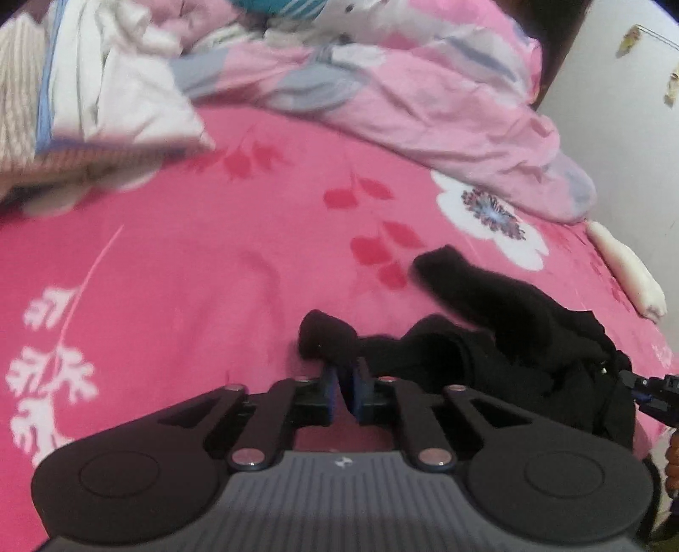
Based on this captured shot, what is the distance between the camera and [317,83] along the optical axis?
0.47m

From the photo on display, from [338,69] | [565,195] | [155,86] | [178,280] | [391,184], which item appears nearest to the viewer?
[178,280]

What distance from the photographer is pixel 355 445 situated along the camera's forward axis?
0.17m

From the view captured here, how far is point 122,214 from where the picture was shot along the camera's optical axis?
236mm

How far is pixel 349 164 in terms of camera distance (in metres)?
0.42

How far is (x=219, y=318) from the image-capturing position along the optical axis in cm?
20.4

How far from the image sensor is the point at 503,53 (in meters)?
0.59

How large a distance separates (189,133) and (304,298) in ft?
0.79

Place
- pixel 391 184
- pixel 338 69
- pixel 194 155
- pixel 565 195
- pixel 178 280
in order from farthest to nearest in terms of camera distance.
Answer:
pixel 565 195, pixel 338 69, pixel 391 184, pixel 194 155, pixel 178 280

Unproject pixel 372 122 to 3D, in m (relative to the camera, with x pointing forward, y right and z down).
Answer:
(0.475, 0.052, -0.277)

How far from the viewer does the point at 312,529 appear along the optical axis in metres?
0.04

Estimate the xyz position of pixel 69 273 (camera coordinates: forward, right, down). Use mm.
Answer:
(177, -208, -12)

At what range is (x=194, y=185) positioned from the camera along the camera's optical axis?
0.29 m

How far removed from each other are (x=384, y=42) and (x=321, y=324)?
2.436 feet

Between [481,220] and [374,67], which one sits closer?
[481,220]

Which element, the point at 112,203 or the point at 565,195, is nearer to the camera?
the point at 112,203

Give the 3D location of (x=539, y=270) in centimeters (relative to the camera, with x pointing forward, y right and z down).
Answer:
(41.4, 30.0, -2.8)

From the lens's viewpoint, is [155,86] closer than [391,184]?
Yes

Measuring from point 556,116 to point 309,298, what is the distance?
7.319 feet

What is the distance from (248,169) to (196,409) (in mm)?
321

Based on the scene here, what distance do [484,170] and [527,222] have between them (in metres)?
0.13

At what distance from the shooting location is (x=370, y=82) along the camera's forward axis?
1.680 feet

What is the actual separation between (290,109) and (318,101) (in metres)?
0.05
